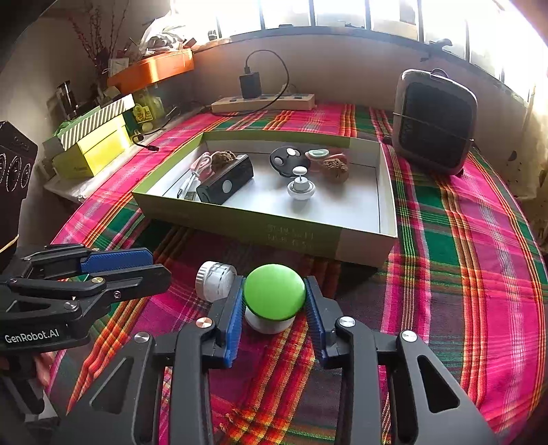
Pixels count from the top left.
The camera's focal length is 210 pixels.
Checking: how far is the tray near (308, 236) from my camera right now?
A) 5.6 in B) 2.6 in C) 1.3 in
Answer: A) 5.6 in
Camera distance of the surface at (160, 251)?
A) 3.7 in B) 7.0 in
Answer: B) 7.0 in
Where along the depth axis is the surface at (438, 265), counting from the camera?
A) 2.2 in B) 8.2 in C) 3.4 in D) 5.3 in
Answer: D) 5.3 in
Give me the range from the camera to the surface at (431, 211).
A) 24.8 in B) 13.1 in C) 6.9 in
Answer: C) 6.9 in
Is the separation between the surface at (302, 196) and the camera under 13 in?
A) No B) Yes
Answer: B) Yes
